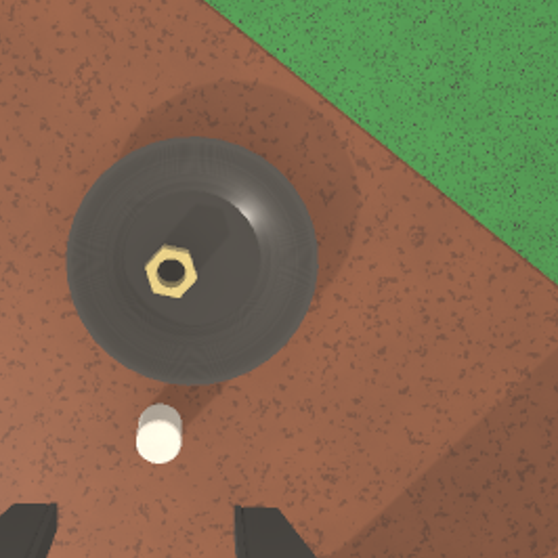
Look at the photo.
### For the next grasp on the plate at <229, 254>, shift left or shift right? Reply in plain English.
Aligning the TCP with the plate at <229, 254> requires a shift to the right.

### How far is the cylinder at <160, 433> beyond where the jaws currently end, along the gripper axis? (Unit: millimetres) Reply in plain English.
The fingertips would draw level with the cylinder at <160, 433> after a forward move of 239 millimetres.

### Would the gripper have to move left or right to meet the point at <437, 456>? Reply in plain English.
With respect to the fingers, the point at <437, 456> is located on the right.

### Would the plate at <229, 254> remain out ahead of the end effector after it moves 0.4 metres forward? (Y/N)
N.

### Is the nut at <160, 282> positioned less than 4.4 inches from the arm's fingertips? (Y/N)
N.

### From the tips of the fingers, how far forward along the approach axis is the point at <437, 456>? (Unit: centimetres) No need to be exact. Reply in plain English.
The approach depth from the fingertips to the point at <437, 456> is about 27 centimetres.

